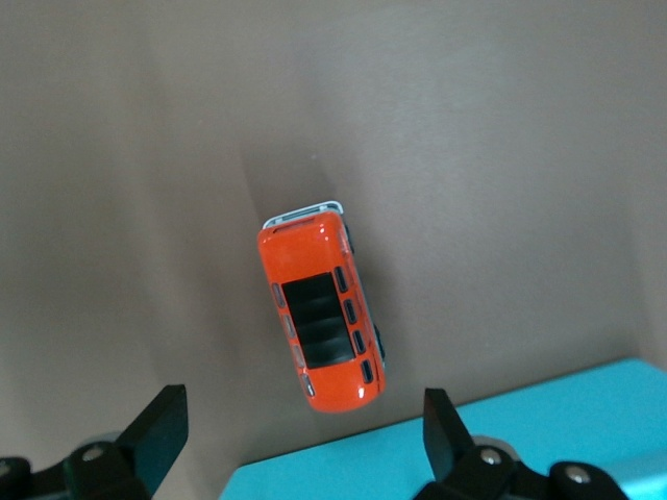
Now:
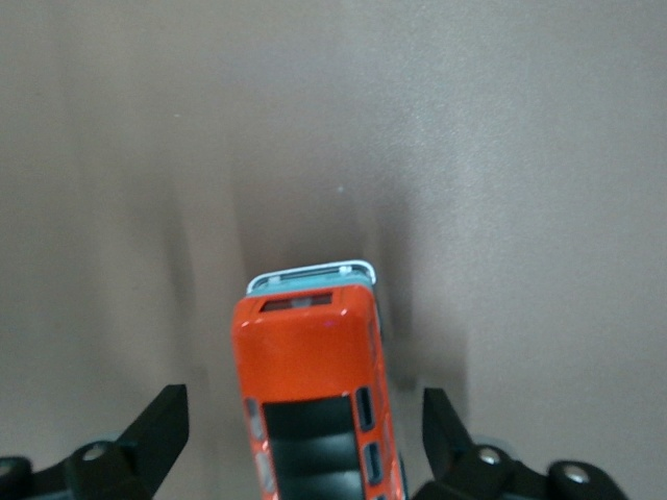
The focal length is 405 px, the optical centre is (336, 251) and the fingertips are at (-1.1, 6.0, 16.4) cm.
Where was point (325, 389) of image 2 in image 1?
[316, 270]
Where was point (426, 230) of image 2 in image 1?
[373, 177]
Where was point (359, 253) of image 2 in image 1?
[330, 197]
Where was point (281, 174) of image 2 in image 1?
[274, 151]
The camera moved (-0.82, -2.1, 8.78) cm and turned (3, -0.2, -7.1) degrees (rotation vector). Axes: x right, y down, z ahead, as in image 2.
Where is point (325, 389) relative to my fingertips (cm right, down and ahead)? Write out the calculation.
In image 1: (316, 270)
Lens distortion: small
Without the rotation = (316, 270) rotated by (-3, 0.2, 7.1) degrees = (314, 289)
Disparity in y = 289 - 389 = -100 px
Pixels from centre = 289 - 251 = 38 px
Depth = (focal length · move down - pixels from centre · move ahead) / disparity = (405 · (-2.1) - 38 · 8.78) / (-100) = (-850.5 - 333.64) / (-100) = -1184.14 / (-100) = 11.8 cm
Right of the camera = (x - centre x) · depth / focal length = (325 - 336) · 11.8 / 405 = -0.3 cm
Down from the camera = (y - centre y) · depth / focal length = (389 - 251) · 11.8 / 405 = 4.0 cm
From the fingertips = (right, down, depth) - fingertips = (-0.3, 4.0, 11.8) - (-1.1, 6.0, 16.4) = (0.8, -2.0, -4.6) cm
Between the fingers? no
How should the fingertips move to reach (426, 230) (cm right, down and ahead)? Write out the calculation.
In image 1: (373, 177)
Lens distortion: small
Without the rotation = (373, 177) rotated by (-3, 0.2, 7.1) degrees = (382, 204)
Disparity in x = 382 - 426 = -44 px
Pixels from centre = 382 - 336 = 46 px
Depth = (focal length · move right - pixels from centre · move ahead) / disparity = (405 · (-0.82) - 46 · 8.78) / (-44) = (-332.1 - 403.88) / (-44) = -735.98 / (-44) = 16.7 cm
Right of the camera = (x - centre x) · depth / focal length = (426 - 336) · 16.7 / 405 = 3.7 cm
Down from the camera = (y - centre y) · depth / focal length = (230 - 251) · 16.7 / 405 = -0.9 cm
From the fingertips = (right, down, depth) - fingertips = (3.7, -0.9, 16.7) - (-1.1, 6.0, 16.4) = (4.8, -6.9, 0.3) cm
Between the fingers? no
